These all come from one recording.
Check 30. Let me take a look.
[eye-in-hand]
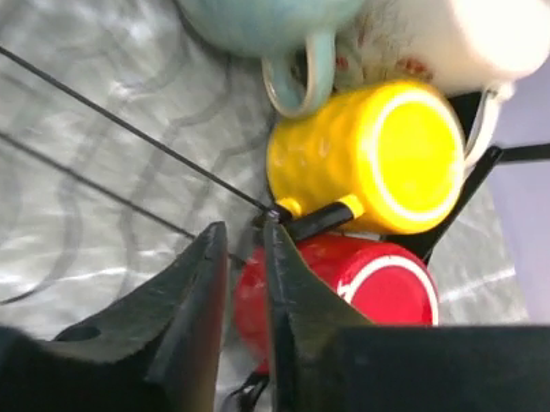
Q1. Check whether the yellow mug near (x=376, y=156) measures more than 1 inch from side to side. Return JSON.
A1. {"result": true}

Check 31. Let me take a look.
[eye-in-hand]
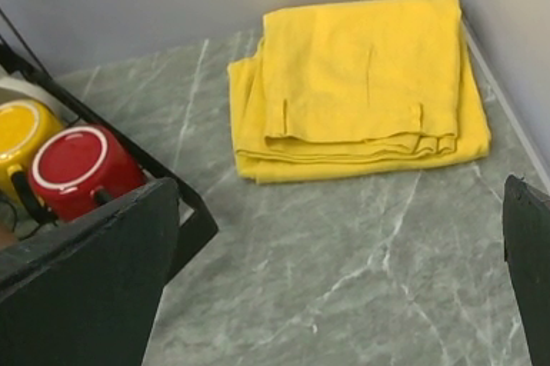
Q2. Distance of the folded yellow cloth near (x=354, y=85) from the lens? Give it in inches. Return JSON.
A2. {"result_in": 25.5}

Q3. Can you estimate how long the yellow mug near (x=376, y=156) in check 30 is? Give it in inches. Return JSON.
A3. {"result_in": 4.5}

